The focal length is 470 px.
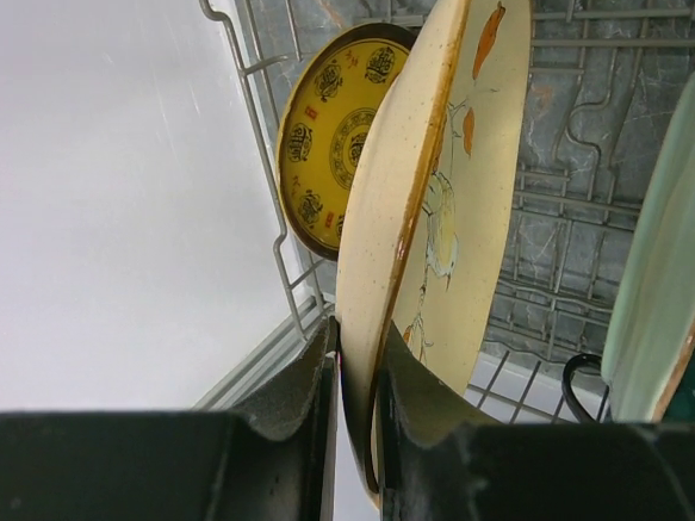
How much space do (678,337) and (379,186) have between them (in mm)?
91

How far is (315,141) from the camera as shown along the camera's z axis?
11.19 inches

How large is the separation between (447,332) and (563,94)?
175 mm

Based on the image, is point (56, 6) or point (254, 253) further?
point (254, 253)

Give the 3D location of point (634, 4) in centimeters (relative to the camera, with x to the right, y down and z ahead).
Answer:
(15.1, -13.4, 23.9)

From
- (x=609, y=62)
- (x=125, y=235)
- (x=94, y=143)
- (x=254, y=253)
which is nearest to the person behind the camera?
(x=609, y=62)

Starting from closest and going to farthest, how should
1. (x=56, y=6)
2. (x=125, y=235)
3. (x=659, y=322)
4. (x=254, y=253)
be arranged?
1. (x=659, y=322)
2. (x=56, y=6)
3. (x=125, y=235)
4. (x=254, y=253)

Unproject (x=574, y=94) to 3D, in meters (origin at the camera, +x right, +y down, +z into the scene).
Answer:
(0.139, -0.102, 0.281)

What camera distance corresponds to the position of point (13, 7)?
311mm

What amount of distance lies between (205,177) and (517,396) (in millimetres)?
361

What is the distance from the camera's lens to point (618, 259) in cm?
32.2

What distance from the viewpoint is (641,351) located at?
0.140m

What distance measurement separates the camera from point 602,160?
0.959 ft

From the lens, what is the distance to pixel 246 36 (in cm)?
41.7

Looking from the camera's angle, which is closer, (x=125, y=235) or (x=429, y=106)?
(x=429, y=106)

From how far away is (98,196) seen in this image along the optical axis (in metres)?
0.384

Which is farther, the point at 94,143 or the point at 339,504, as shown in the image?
the point at 339,504

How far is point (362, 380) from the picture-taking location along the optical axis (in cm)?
11.7

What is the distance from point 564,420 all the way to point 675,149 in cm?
30.9

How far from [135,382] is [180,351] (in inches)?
2.07

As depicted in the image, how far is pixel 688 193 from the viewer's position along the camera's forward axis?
0.128m

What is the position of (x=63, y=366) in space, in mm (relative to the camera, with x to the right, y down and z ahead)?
(-239, 89, 396)
